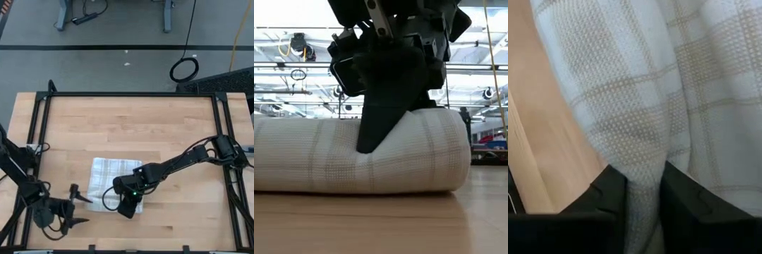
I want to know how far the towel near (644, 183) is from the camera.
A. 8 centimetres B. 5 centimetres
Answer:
A. 8 centimetres
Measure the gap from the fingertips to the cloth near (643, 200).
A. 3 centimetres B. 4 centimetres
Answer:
A. 3 centimetres
